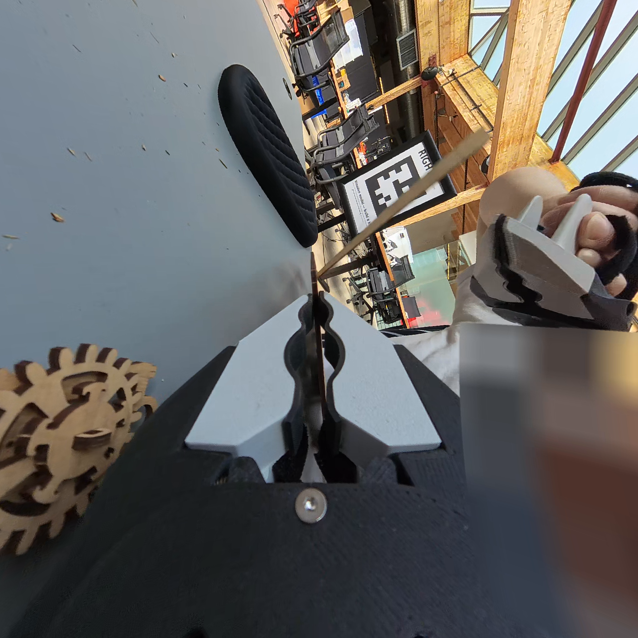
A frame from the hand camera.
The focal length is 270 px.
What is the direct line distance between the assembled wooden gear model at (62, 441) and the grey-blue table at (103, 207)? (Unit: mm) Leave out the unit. 92
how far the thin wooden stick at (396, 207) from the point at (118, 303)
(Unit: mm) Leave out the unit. 206
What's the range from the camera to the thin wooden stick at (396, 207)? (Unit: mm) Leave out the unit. 224
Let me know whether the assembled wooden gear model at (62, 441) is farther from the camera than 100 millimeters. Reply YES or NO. NO.
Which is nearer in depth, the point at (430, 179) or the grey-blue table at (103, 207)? grey-blue table at (103, 207)
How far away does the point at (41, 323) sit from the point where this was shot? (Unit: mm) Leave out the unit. 80
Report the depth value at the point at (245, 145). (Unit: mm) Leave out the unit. 236
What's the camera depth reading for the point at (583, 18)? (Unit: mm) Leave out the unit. 3771
